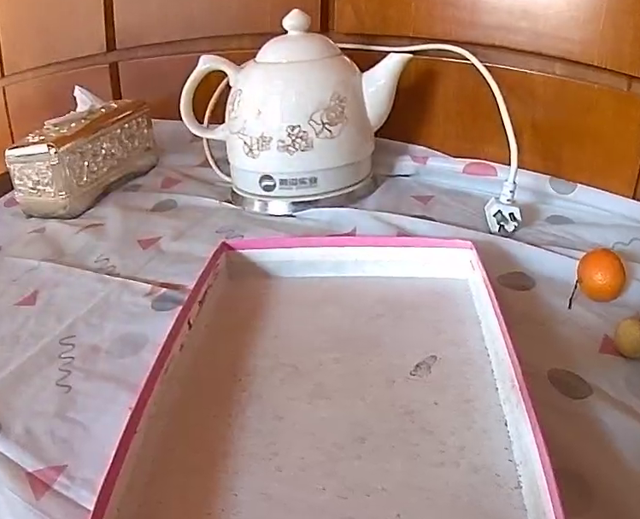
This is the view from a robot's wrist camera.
**ok so the empty pink-rimmed tray seen at (529, 434) and the white ceramic kettle seen at (303, 126), which one is further away from the camera in this shot**
I'd go with the white ceramic kettle.

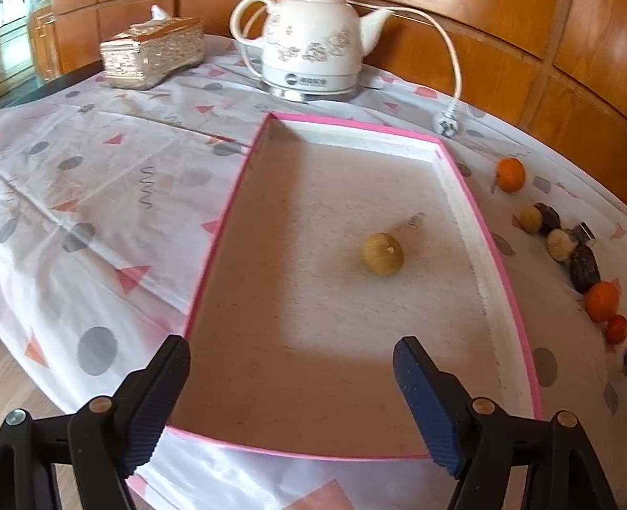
**ok so point (361, 396) and the pink-rimmed tray seen at (476, 223), which one is further away from the camera in this shot**
I'd go with the pink-rimmed tray seen at (476, 223).

